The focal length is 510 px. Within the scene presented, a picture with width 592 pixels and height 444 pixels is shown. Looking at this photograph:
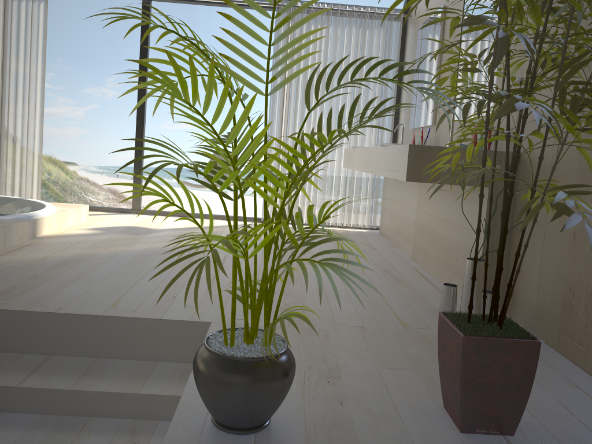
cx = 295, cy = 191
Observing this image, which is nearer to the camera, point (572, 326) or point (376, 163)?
point (572, 326)

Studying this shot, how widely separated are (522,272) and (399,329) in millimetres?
663

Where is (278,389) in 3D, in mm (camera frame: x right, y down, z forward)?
(-40, 467, 1206)

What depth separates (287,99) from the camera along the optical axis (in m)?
4.85

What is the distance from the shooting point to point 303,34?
1175mm

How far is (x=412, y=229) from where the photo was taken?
12.2 ft

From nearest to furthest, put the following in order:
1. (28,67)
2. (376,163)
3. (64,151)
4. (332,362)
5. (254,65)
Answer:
(254,65), (332,362), (376,163), (28,67), (64,151)

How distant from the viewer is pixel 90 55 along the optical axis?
13.9m

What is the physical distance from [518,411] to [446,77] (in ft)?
3.13

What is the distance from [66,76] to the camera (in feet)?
44.6

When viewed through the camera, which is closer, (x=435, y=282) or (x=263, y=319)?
(x=263, y=319)

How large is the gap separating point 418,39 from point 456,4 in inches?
34.1

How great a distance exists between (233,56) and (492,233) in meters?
13.5

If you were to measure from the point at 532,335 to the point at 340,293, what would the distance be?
4.50 feet

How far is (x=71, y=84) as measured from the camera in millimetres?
13699

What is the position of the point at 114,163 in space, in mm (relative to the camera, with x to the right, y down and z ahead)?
(-5105, -788, 14414)

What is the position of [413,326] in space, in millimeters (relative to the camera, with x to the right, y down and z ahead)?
(498, 572, 2166)

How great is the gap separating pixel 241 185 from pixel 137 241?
2.48m

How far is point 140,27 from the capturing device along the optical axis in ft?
47.1

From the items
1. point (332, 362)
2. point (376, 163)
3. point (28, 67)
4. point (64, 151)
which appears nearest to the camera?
point (332, 362)

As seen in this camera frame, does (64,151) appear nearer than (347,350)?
No

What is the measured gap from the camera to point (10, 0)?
4710 mm

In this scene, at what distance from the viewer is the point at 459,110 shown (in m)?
3.31
